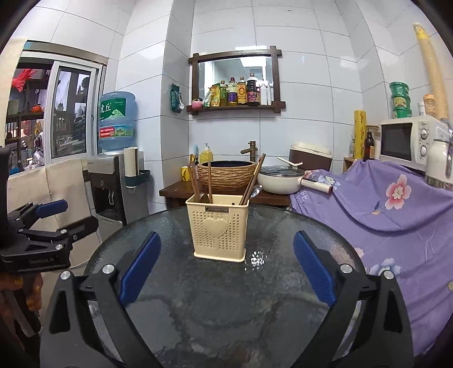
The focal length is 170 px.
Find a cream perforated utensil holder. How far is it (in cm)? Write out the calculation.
Location: (217, 224)
Opposite edges: (190, 226), (246, 229)
Span in the image = √((246 - 190)² + (229 - 226)²) = 56 px
True span ≈ 13.2 cm
Depth = focal length × true span / span in the image = 170 × 13.2 / 56 = 40.1 cm
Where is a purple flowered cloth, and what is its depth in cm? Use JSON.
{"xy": [367, 207], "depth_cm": 61.5}
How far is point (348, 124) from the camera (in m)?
1.08
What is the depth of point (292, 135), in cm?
122.4
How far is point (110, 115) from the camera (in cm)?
83.6
